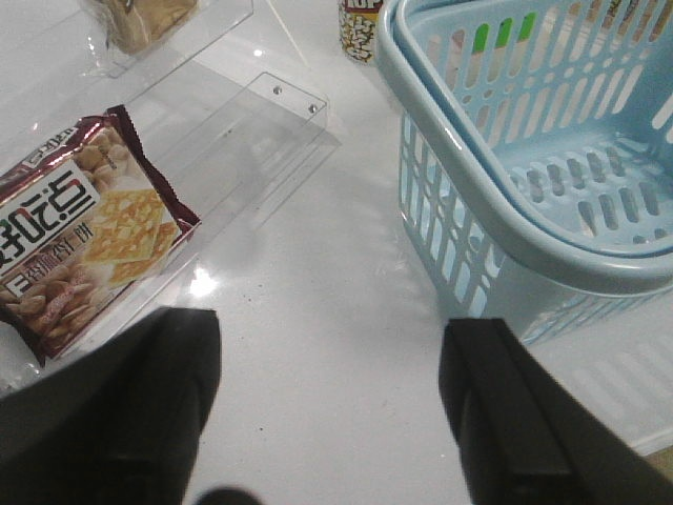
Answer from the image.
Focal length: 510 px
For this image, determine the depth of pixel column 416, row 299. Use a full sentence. The camera sees pixel column 416, row 299 at a depth of 410 mm.
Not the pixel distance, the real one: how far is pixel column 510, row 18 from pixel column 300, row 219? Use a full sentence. The distance separating pixel column 510, row 18 and pixel column 300, row 219 is roughly 226 mm.
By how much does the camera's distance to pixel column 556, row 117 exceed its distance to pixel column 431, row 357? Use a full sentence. Pixel column 556, row 117 is farther from the camera than pixel column 431, row 357 by 88 mm.
